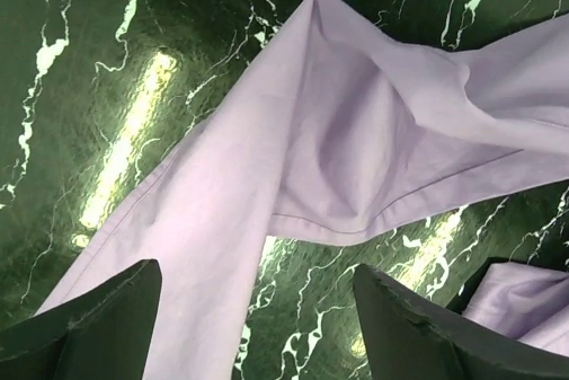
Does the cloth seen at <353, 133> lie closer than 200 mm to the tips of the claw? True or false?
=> True
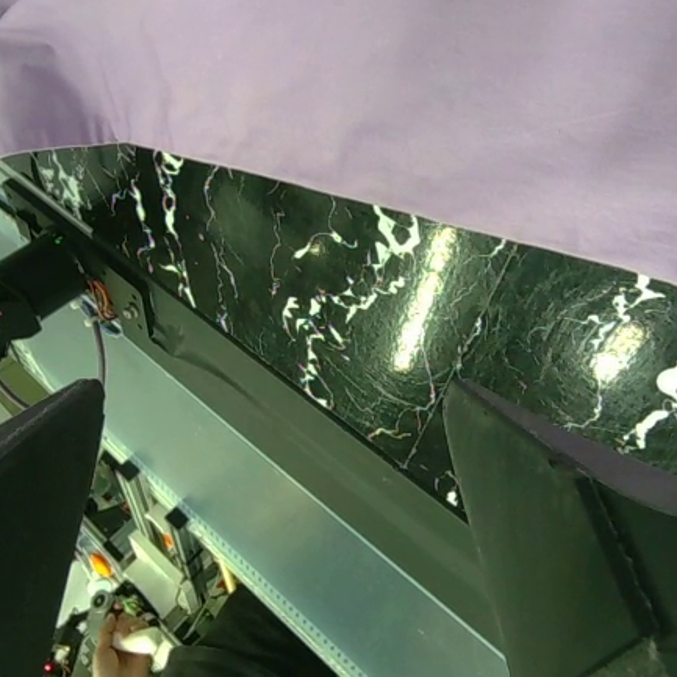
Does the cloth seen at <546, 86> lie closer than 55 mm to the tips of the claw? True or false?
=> False
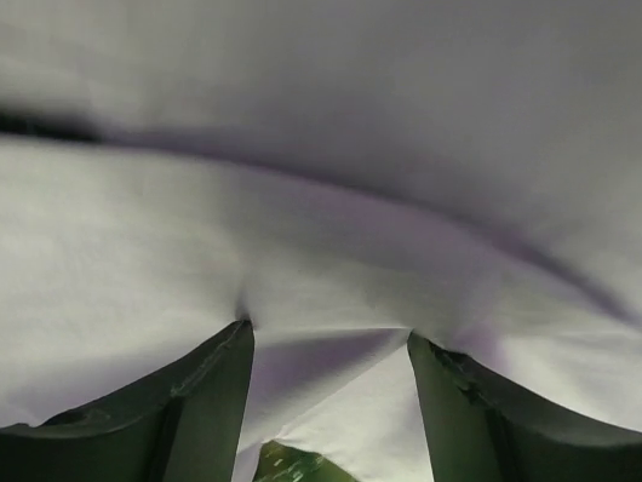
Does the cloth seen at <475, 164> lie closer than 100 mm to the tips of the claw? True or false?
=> True
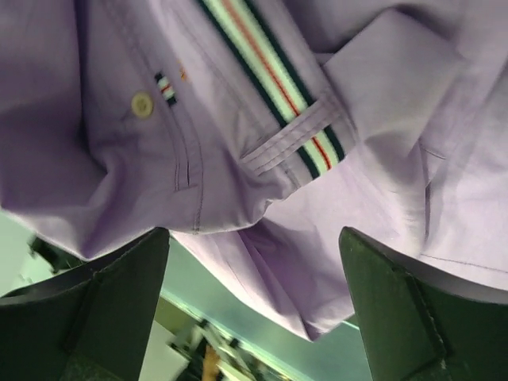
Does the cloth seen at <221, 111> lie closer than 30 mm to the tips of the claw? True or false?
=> False
